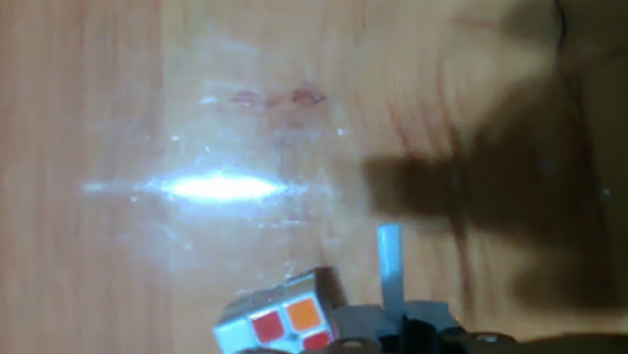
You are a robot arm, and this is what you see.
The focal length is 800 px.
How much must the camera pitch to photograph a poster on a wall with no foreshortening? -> 85°
